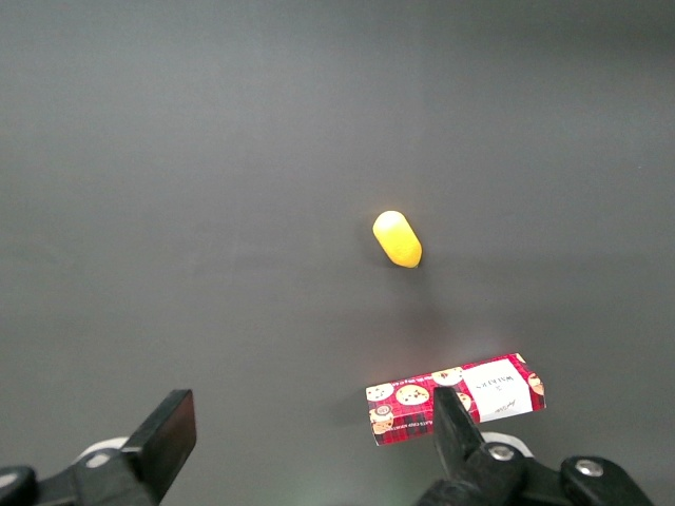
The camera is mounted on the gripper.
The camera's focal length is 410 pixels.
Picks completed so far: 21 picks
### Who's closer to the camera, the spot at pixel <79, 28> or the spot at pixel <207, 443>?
spot at pixel <79, 28>

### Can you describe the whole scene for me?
A plain dark grey surface fills most of the view, with a small yellow rounded object near the middle. Below it and to the right is a red patterned box with round cartoon faces and a white label. Black gripper fingers reach in from the bottom left and bottom right.

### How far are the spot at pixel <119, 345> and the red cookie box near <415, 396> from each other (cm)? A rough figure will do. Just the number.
45

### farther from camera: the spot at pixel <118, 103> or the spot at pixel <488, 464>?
spot at pixel <118, 103>

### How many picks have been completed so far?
21 picks

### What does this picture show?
It shows a robot gripper over a grey surface that holds a patterned box and a small rounded object.

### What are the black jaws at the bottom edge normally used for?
Gripping and picking up objects

